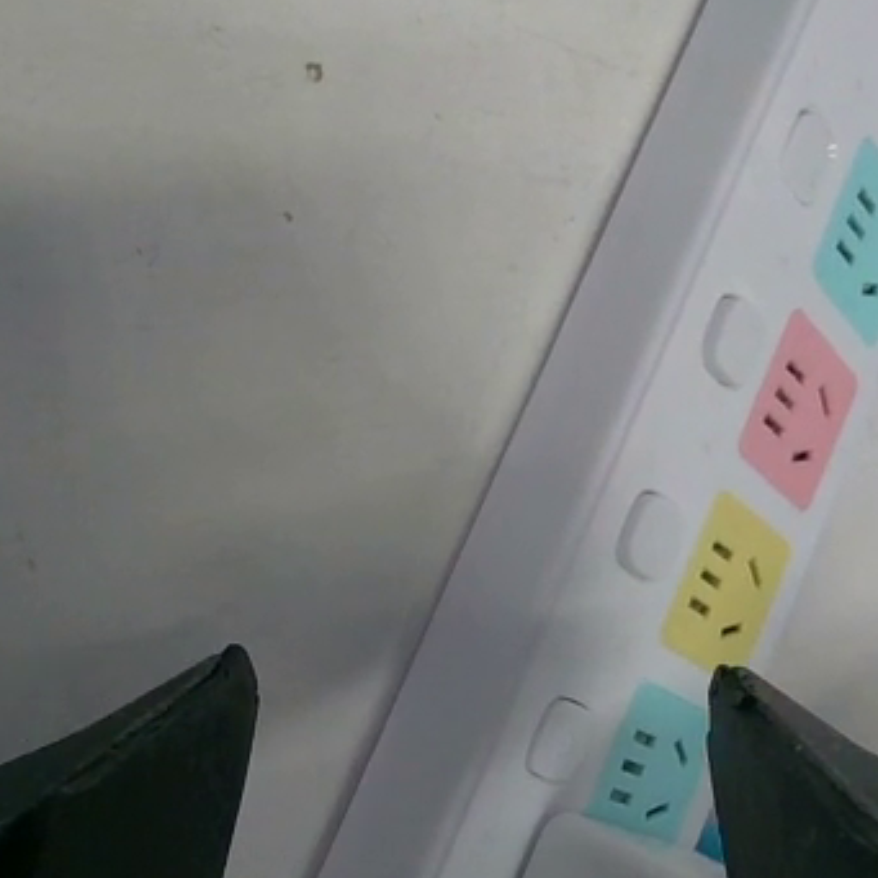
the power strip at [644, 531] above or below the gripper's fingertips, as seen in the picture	above
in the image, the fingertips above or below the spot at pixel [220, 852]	above
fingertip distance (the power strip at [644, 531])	0.053 m
